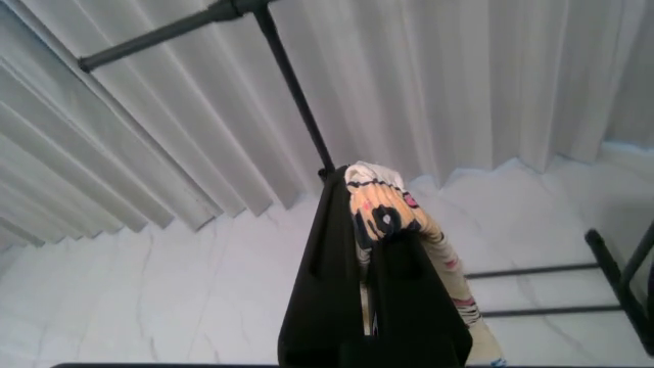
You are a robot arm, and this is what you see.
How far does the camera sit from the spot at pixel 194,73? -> 1.215 m
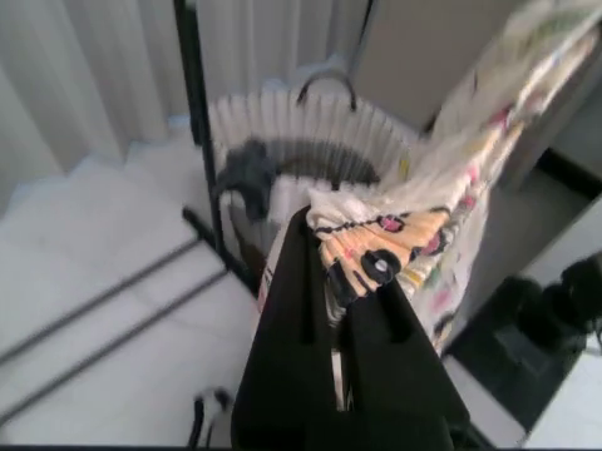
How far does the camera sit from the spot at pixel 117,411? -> 0.944 m
